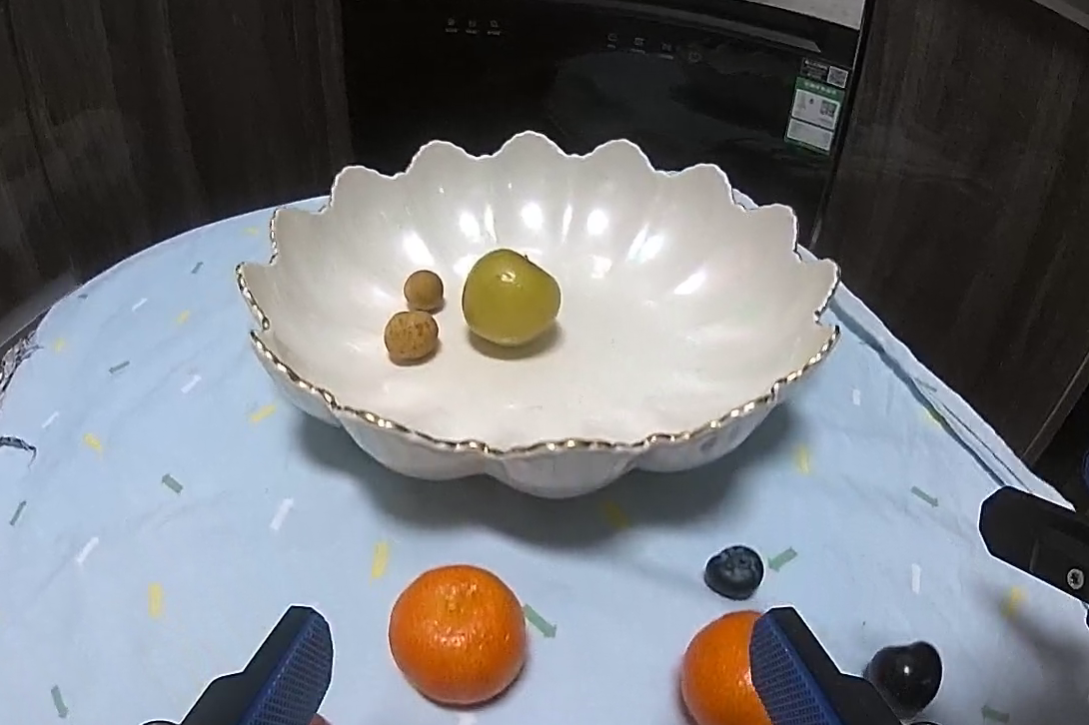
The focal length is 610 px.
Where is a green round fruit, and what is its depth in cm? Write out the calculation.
Location: (511, 300)
Edge pixels: (469, 272), (547, 329)
Size in pixels = sqrt((547 - 469)^2 + (329 - 272)^2) = 97 px
True size: about 4.6 cm
Depth = focal length * true size / size in pixels = 610 * 4.6 / 97 = 28.9 cm
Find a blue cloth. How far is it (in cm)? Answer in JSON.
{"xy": [128, 547], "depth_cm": 22.0}
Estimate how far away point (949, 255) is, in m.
0.453
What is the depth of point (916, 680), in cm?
17.2
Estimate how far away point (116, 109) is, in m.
0.442
